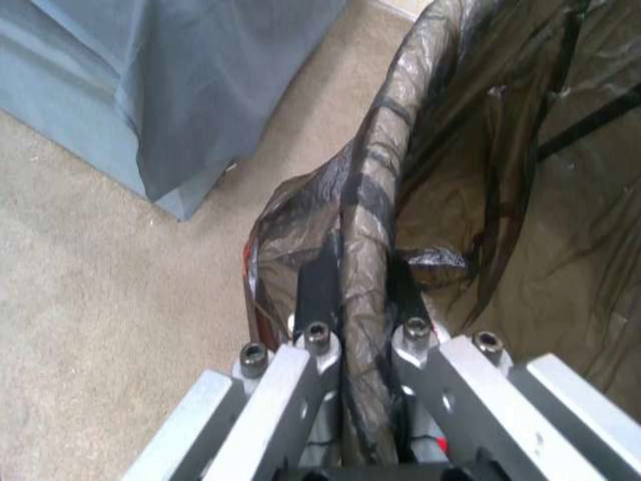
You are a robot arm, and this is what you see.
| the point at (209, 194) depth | 554 millimeters |
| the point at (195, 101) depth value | 325 millimeters |
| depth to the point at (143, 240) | 486 millimeters |
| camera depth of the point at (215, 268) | 482 millimeters |
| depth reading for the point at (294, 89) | 717 millimeters |
